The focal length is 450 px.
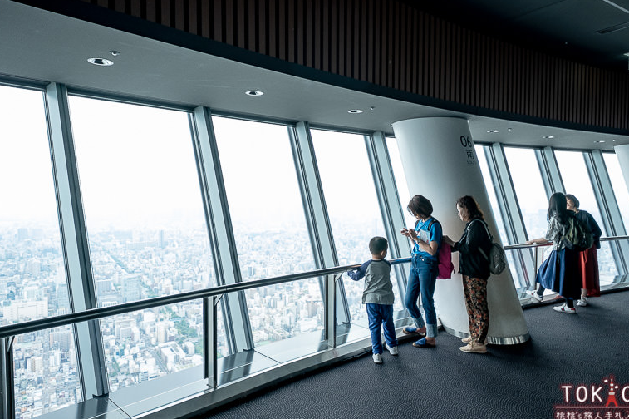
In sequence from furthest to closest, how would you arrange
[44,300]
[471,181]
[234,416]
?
[471,181]
[44,300]
[234,416]

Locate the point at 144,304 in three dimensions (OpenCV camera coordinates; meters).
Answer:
(-1.20, 0.67, 3.18)

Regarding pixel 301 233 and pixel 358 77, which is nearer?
pixel 358 77

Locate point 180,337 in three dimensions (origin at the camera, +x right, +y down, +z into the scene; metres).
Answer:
(-1.22, 1.17, 4.10)

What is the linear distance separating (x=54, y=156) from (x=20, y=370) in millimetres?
2282

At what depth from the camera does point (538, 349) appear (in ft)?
15.7

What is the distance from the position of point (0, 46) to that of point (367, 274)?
11.5 feet

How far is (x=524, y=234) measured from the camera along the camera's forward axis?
906cm

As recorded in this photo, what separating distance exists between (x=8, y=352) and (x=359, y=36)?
158 inches

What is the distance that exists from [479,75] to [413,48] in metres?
1.27

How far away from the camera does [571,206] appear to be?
6.21 meters

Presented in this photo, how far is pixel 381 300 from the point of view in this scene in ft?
13.9

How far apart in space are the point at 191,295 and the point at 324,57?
254 cm

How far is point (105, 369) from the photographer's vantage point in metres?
4.07

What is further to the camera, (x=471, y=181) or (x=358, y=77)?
(x=471, y=181)

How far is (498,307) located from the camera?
17.3 ft

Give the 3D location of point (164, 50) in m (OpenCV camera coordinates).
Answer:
(-1.15, -1.22, 3.46)

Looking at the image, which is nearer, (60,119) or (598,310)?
(60,119)

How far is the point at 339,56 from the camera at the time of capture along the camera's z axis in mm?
4483

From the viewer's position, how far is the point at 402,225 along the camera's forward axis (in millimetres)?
7242

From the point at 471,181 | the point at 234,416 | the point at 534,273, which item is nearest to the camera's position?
the point at 234,416

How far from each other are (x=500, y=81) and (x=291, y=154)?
3.09 metres

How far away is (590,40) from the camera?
20.7ft
